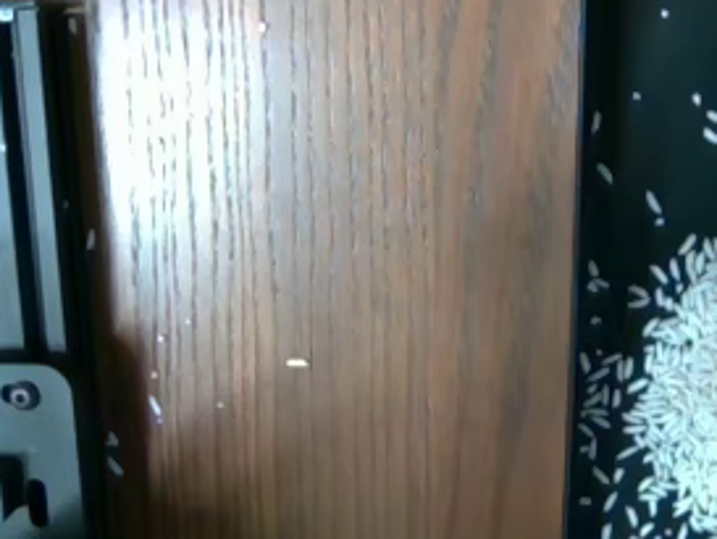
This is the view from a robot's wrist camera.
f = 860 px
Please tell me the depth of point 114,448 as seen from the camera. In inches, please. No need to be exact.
11 inches

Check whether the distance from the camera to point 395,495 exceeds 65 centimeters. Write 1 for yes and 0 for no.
0

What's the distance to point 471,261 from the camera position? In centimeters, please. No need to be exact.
26 centimeters

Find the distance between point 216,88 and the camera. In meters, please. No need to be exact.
0.25 meters

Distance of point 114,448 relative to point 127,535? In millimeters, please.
32 millimeters

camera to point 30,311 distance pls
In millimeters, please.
257 millimeters

